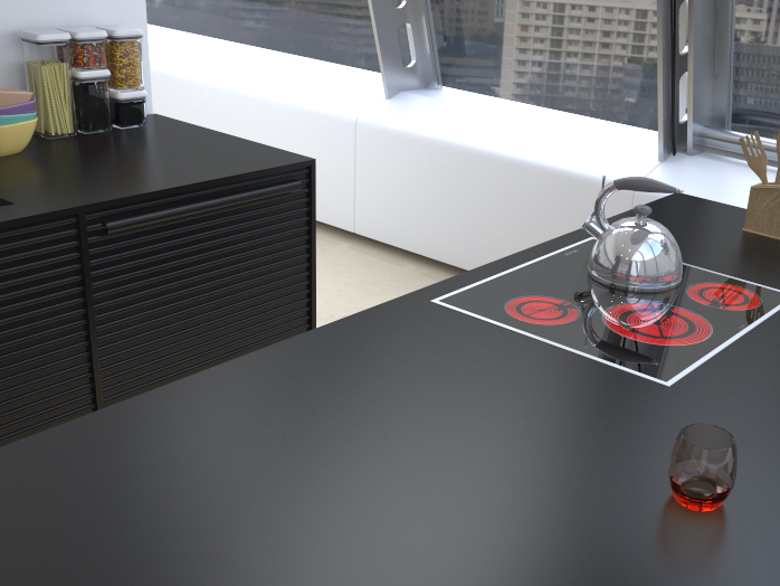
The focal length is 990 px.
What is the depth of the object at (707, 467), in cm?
142.3
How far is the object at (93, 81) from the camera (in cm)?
314.4
